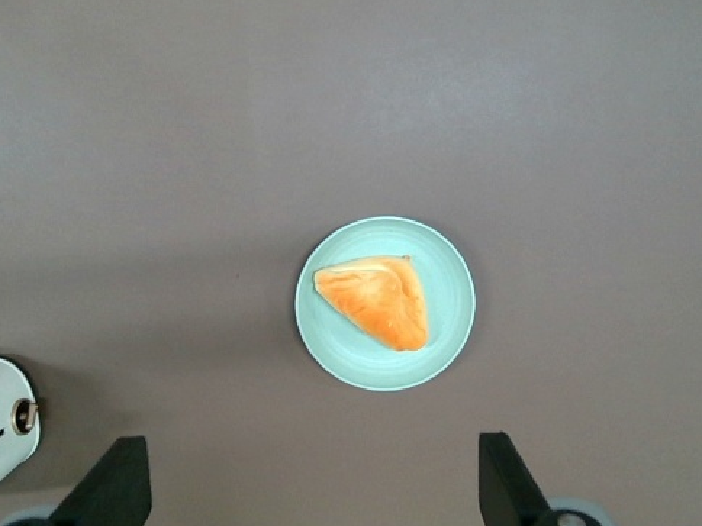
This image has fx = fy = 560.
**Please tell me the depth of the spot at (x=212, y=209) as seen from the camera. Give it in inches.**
Roughly 25.1 inches.

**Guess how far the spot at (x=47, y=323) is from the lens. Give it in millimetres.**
Roughly 658 millimetres from the viewpoint.

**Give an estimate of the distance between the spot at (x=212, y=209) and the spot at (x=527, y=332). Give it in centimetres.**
approx 39.6 centimetres

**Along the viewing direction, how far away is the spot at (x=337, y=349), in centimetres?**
Its depth is about 65.9 centimetres.

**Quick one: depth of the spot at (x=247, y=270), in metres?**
About 0.650 metres.

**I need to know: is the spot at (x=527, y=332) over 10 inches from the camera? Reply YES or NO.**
YES.

